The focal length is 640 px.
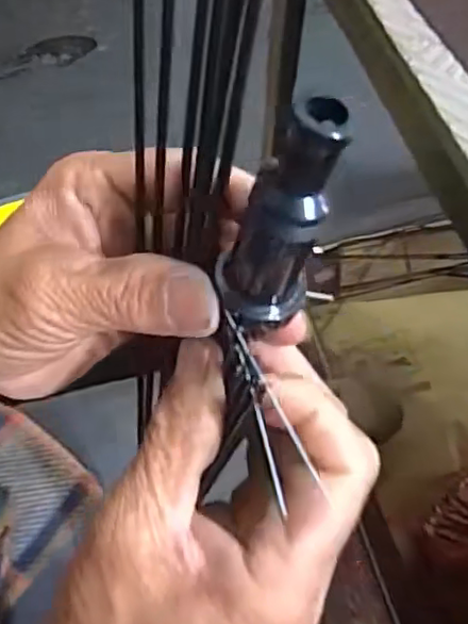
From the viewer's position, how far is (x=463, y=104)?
1.083 feet

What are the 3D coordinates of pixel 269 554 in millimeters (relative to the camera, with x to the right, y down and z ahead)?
(8, 58, 176)

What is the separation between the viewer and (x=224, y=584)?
17.7cm

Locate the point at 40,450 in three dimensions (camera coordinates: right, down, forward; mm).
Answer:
(-125, 84, 426)

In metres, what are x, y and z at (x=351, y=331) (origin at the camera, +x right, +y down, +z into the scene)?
(0.176, 0.020, 1.001)

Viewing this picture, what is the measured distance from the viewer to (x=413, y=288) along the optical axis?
3.577ft

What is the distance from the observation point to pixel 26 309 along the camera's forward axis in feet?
0.58

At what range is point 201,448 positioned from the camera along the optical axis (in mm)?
180

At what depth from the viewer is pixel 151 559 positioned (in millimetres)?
178

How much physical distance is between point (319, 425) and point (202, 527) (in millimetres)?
43

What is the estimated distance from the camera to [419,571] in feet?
3.14

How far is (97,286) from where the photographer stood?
17.1 cm

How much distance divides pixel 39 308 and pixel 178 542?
7.2 cm

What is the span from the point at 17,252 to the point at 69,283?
1.04 inches

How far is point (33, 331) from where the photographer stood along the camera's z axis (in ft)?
0.59

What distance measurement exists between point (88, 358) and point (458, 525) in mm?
804
